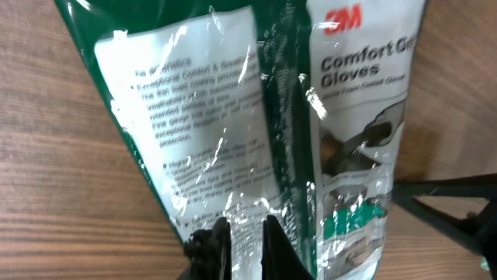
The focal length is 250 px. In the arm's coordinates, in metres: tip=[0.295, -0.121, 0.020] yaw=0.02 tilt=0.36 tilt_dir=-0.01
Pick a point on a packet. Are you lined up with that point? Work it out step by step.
Packet: at (187, 62)
Where the gripper would land: (229, 193)
Error right in the image ≈ -0.013 m
Error up in the image ≈ 0.057 m
Image right, in the arm's axes = (cos(yaw), sin(yaw)) = (cos(0.02), sin(0.02)) = (1.000, 0.020)
Image up, in the arm's axes = (-sin(yaw), cos(yaw)) = (-0.020, 1.000)
Move = error right × image right + error up × image up = -0.013 × (1.000, 0.020) + 0.057 × (-0.020, 1.000) = (-0.014, 0.057) m
Target = tip + move = (0.295, -0.121) + (-0.014, 0.057) = (0.281, -0.064) m
Distance to move = √((-0.014)² + 0.057²) = 0.059 m
Lined up (within 0.02 m)? 0.059 ≥ 0.02, so no
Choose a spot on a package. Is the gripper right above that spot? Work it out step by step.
Package: at (365, 32)
Where the gripper would land: (229, 193)
Error right in the image ≈ 0.055 m
Error up in the image ≈ 0.067 m
Image right, in the arm's axes = (cos(yaw), sin(yaw)) = (cos(0.02), sin(0.02)) = (1.000, 0.020)
Image up, in the arm's axes = (-sin(yaw), cos(yaw)) = (-0.020, 1.000)
Move = error right × image right + error up × image up = 0.055 × (1.000, 0.020) + 0.067 × (-0.020, 1.000) = (0.054, 0.068) m
Target = tip + move = (0.295, -0.121) + (0.054, 0.068) = (0.349, -0.053) m
Distance to move = √(0.054² + 0.068²) = 0.087 m
Lined up (within 0.02 m)? 0.087 ≥ 0.02, so no
